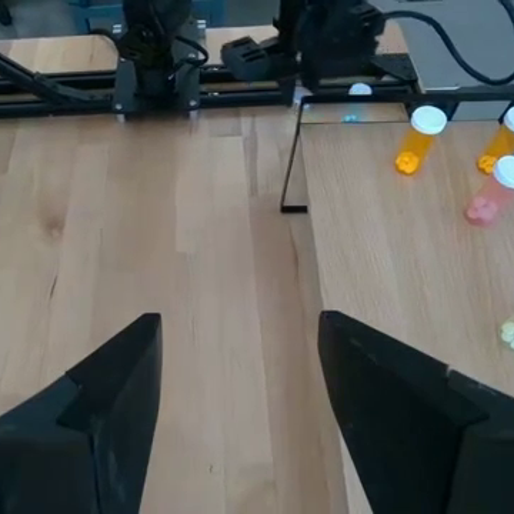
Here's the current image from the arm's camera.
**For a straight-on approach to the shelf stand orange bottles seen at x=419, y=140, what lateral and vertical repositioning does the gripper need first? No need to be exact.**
right by 0.17 meters, up by 0.01 meters

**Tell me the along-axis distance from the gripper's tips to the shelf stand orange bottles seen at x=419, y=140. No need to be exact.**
about 0.30 meters

